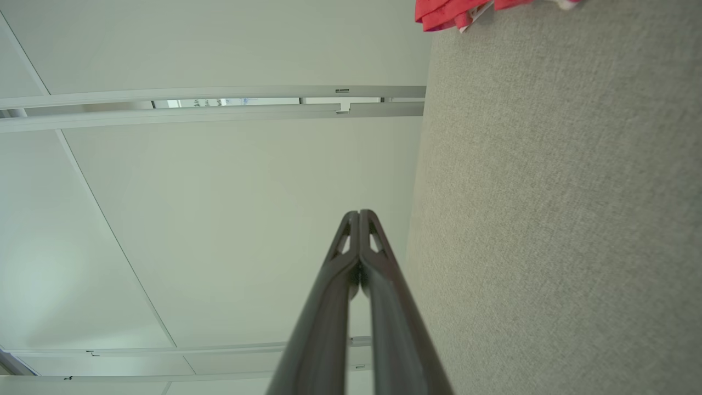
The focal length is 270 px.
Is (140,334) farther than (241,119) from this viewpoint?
Yes

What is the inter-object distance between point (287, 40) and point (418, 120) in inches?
15.23

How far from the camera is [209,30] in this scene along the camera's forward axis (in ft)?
1.980

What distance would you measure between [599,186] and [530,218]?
0.170 feet

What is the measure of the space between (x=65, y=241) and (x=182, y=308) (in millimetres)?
437

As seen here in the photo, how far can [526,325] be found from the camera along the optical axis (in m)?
0.189

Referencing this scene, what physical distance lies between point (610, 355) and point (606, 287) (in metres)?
0.035

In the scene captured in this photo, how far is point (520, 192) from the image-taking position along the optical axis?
0.620ft

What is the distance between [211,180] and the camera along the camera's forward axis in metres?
0.766

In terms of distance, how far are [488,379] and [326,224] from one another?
0.680m

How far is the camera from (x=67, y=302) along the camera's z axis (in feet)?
3.118

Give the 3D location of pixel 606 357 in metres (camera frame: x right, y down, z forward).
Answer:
(0.134, 0.085, 0.133)

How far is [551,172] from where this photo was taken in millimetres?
162

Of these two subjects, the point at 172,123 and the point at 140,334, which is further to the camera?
the point at 140,334

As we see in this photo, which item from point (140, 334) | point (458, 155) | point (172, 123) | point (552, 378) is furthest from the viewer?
point (140, 334)

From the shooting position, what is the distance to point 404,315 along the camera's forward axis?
6.2 centimetres

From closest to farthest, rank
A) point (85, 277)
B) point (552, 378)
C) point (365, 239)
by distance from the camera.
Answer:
1. point (365, 239)
2. point (552, 378)
3. point (85, 277)

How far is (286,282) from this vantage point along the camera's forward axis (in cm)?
99.0

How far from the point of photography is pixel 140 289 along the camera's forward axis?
3.107 ft

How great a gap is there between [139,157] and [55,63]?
0.903 ft

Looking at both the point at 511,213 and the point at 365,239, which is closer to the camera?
the point at 365,239

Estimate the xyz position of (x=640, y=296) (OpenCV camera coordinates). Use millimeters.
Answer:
(133, 46, 117)

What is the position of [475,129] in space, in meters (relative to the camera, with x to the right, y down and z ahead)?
(0.114, -0.060, 0.245)
